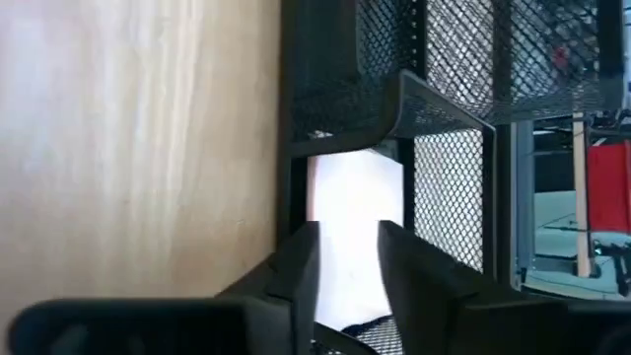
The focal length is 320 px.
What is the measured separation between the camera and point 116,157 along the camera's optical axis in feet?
0.281

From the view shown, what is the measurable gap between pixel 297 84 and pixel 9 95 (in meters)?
0.084

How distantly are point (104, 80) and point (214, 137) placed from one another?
0.113 ft

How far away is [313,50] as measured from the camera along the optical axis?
0.121 m

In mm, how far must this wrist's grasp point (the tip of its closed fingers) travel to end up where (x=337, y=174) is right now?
36

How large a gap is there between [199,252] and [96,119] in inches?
1.92

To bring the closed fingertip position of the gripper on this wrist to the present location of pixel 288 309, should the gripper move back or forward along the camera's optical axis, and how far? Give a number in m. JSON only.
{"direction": "back", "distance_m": 0.053}

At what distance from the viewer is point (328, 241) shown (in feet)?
0.438

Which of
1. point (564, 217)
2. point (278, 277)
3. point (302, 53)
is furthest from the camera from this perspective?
point (564, 217)

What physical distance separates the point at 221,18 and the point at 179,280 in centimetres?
8.8

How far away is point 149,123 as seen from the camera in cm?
9.2

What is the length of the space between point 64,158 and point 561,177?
2303 mm

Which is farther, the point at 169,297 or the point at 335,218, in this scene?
the point at 335,218

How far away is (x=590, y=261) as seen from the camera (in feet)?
5.509

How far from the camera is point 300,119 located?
12.4cm

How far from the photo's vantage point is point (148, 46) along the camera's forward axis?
0.301 feet

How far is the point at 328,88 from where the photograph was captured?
11.5 centimetres

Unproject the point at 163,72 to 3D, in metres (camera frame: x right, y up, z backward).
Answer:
(-0.046, 0.032, -0.095)

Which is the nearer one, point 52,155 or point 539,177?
point 52,155

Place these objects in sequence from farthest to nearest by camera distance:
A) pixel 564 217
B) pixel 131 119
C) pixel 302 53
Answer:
1. pixel 564 217
2. pixel 302 53
3. pixel 131 119

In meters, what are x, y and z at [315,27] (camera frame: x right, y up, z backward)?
(-0.001, 0.057, -0.121)

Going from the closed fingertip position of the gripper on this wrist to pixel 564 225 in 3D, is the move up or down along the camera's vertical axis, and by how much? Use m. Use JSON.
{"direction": "down", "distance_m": 0.248}

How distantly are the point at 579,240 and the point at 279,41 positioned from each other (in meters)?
2.173

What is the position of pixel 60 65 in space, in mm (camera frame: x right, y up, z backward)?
(-62, 27, -77)

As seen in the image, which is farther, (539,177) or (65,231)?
(539,177)

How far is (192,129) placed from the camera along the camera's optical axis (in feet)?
0.334

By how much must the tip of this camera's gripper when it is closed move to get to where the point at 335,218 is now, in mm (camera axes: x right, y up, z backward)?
(-3, 1, -28)
